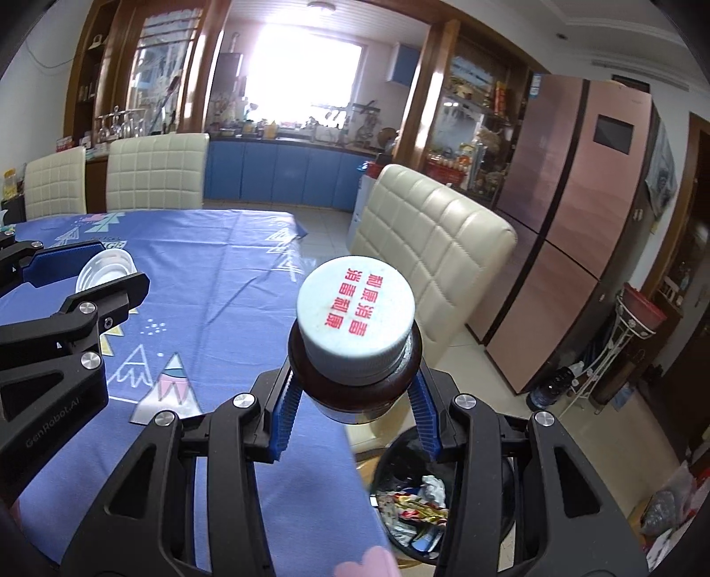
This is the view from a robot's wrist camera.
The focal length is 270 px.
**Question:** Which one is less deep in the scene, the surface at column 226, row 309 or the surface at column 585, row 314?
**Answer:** Should be the surface at column 226, row 309.

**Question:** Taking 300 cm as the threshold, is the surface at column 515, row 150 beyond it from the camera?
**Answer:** no

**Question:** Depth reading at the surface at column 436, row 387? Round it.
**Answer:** Estimated at 8 cm.

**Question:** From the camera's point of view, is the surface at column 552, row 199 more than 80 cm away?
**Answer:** yes

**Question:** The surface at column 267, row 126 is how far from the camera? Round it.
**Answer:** 285 cm, roughly.

